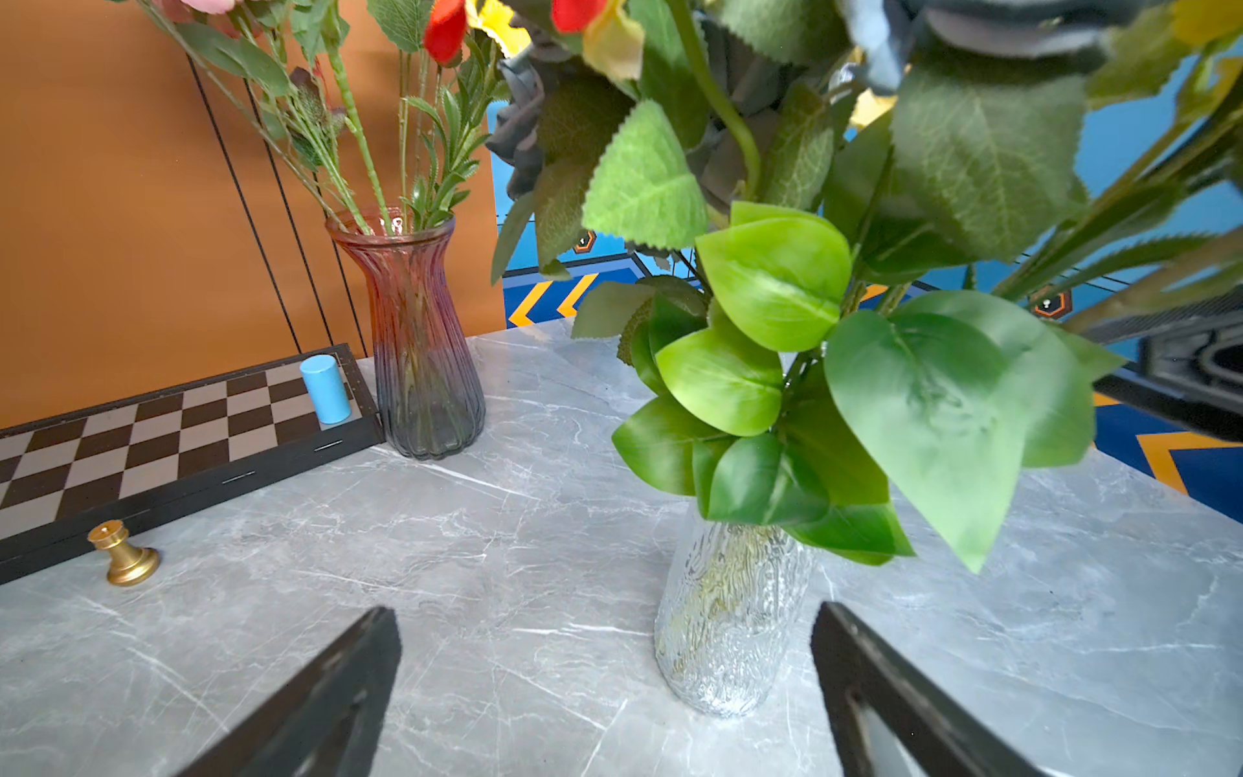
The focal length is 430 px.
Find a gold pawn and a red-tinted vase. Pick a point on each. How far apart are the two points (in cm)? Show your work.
Gold pawn: at (136, 562), depth ≈ 33.1 cm
Red-tinted vase: at (429, 390), depth ≈ 41.2 cm
Offset across the image ≈ 22.7 cm
Depth offset = 41.2 - 33.1 = 8.1 cm
Total distance = sqrt(offset across the image^2 + depth offset^2) = sqrt(22.7^2 + 8.1^2) = 24.1 cm
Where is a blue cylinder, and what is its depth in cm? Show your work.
Pixel: (321, 376)
Edges: (315, 355), (335, 423)
Size in pixels = sqrt((335 - 315)^2 + (423 - 355)^2) = 71 px
Real size ≈ 6.4 cm
Distance = focal length * real size / size in pixels = 430 * 6.4 / 71 = 38.8 cm
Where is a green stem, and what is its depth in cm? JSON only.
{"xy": [693, 44], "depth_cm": 11.0}
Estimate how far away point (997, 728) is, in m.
0.279
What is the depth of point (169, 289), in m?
0.476
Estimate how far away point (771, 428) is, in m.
0.147
